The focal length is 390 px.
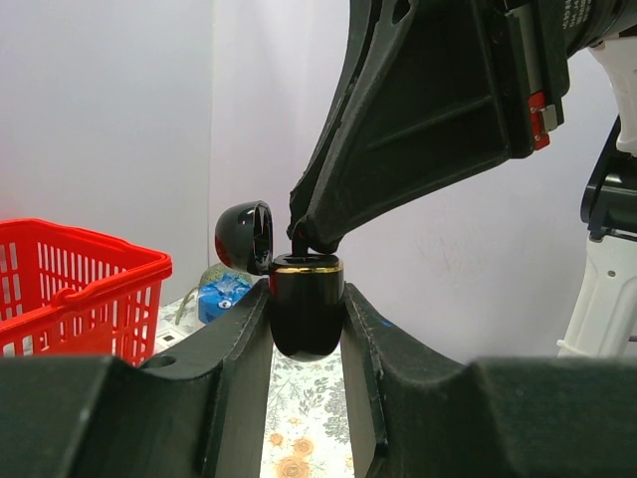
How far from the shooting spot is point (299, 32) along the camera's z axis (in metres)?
0.788

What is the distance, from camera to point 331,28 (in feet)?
2.480

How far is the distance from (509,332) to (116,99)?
861 mm

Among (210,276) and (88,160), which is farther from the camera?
(210,276)

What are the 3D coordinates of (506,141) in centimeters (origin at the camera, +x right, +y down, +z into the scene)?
(7.2, -3.7, 14.2)

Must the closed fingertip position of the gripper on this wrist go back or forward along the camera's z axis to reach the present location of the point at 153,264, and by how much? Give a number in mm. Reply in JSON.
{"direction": "forward", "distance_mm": 326}

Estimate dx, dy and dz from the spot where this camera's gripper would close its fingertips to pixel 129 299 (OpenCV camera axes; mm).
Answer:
(-212, 49, 308)

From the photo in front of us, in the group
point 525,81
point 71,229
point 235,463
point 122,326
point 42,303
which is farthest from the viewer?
point 42,303

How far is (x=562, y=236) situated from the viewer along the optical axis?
66.2 cm

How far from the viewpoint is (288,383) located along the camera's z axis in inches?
25.91

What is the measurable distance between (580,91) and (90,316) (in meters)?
0.752

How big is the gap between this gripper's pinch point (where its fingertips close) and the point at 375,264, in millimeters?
696

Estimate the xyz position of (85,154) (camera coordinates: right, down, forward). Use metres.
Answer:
(-0.403, -0.157, 0.691)

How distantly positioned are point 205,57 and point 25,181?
48.0 centimetres

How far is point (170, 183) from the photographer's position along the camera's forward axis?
0.878 m

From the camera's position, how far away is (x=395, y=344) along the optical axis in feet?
0.282

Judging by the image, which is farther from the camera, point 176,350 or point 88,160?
point 88,160

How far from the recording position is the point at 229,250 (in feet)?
0.351

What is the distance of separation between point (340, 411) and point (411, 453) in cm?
59.7

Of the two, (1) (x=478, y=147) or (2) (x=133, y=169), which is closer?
(1) (x=478, y=147)

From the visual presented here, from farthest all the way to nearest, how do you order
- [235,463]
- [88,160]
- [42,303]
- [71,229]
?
1. [88,160]
2. [42,303]
3. [71,229]
4. [235,463]

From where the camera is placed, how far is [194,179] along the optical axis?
943 mm

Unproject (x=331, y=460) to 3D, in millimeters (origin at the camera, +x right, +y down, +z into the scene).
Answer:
(28, 287, 510)

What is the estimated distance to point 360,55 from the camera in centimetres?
14.8

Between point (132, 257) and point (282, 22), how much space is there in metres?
0.577

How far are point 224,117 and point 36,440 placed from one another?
959 mm

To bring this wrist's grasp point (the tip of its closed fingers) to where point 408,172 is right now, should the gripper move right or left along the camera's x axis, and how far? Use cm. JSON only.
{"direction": "right", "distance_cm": 3.8}
